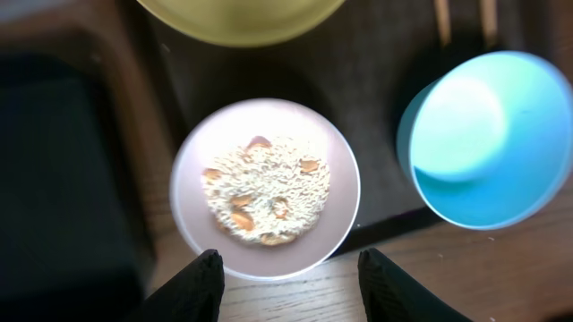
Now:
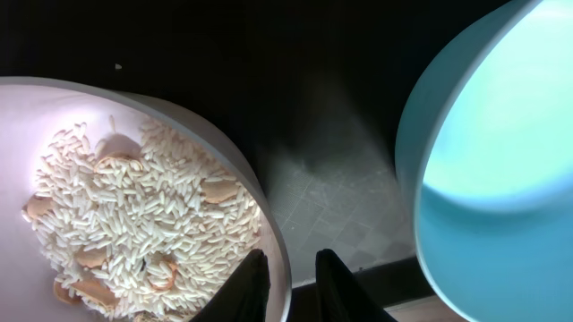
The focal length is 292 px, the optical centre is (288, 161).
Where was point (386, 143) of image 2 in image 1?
[391, 143]
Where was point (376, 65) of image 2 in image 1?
[385, 103]
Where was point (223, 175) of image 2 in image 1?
[311, 157]
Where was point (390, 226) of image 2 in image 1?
[396, 192]
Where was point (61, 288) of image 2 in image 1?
[216, 222]
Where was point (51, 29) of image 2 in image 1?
[230, 84]
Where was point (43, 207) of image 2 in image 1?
[214, 174]
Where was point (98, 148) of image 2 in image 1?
[248, 142]
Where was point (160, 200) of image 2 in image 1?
[280, 169]
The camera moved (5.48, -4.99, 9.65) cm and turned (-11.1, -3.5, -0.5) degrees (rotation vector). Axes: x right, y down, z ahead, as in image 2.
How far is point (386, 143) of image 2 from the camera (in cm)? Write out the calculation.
In image 1: (391, 143)
Lens distortion: small
With the camera's turn undone = (391, 143) rotated by (11.1, 3.5, 0.5) degrees = (416, 85)
Parallax in y = 85 - 143 = -58 px
Pixels from centre = 85 - 161 = -76 px
Depth = (focal length × move down - pixels from centre × move ahead) / parallax = (292 × (-4.99) - (-76) × 9.65) / (-58) = (-1457.08 - (-733.4)) / (-58) = -723.68 / (-58) = 12.5 cm
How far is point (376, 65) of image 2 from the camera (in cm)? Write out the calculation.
In image 1: (385, 103)
Lens distortion: small
With the camera's turn undone = (385, 103) rotated by (11.1, 3.5, 0.5) degrees = (413, 40)
Parallax in x = 413 - 376 = 37 px
Pixels from centre = 413 - 288 = 125 px
Depth = (focal length × move right - pixels from centre × move ahead) / parallax = (292 × 5.48 - 125 × 9.65) / 37 = (1600.16 - 1206.25) / 37 = 393.91 / 37 = 10.6 cm
